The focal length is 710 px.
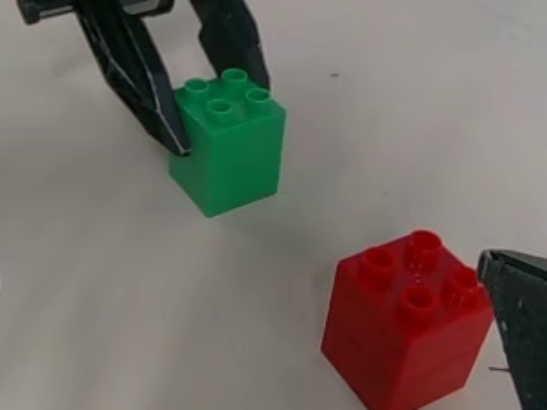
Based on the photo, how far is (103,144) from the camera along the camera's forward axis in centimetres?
28.8

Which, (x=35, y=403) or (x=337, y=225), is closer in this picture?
(x=35, y=403)

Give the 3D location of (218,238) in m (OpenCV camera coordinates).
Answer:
(-0.020, 0.012, 0.253)

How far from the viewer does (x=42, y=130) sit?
29.3 centimetres

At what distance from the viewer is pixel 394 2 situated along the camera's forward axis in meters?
0.421

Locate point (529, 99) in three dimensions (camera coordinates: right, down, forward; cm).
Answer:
(11.9, -4.9, 34.2)

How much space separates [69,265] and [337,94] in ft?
0.504

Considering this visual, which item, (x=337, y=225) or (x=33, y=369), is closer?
(x=33, y=369)

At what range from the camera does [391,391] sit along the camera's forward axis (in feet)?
0.617

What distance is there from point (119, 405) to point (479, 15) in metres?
0.316

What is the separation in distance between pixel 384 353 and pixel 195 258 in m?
0.083

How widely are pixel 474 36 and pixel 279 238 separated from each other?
201 millimetres

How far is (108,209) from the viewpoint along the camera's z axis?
260mm

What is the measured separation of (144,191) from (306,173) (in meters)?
0.064

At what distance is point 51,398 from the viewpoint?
0.197 meters

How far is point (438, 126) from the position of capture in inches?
12.51

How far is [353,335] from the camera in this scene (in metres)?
0.197

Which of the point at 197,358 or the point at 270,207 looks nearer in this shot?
the point at 197,358

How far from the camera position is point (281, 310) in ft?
0.751

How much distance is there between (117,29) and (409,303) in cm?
14.4

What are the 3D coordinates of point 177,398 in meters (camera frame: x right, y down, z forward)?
(-0.027, 0.055, 0.200)
